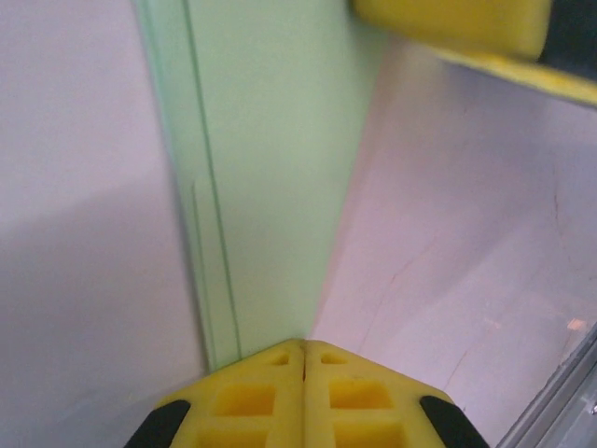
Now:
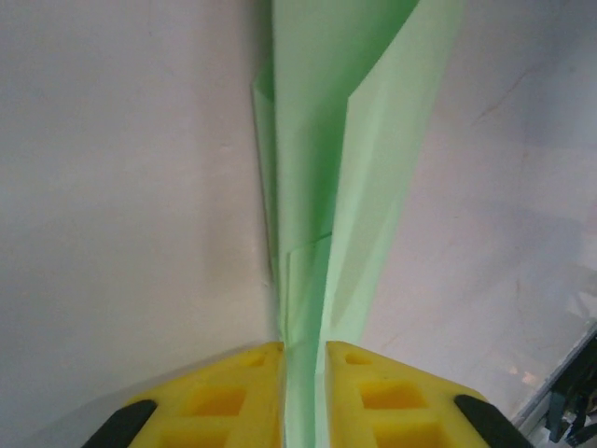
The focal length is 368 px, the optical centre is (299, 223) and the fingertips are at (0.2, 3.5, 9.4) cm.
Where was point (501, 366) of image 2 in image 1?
[538, 311]
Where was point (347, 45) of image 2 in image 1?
out of view
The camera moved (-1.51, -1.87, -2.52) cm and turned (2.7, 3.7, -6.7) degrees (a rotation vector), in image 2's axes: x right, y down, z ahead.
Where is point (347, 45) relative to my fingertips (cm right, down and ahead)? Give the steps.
In image 1: out of view, so can't triangulate
Depth ≈ 8.6 cm
Right of the camera = (x − centre x) × depth / focal length = (347 − 299) × 8.6 / 368 = 1.1 cm
Down from the camera = (y − centre y) × depth / focal length = (45 − 223) × 8.6 / 368 = -4.2 cm
Offset = (right, down, depth) − fingertips = (1.1, -4.2, 8.6) − (0.2, 3.5, 9.4) = (0.9, -7.7, -0.8) cm
Would the fingertips close on that exact spot? no
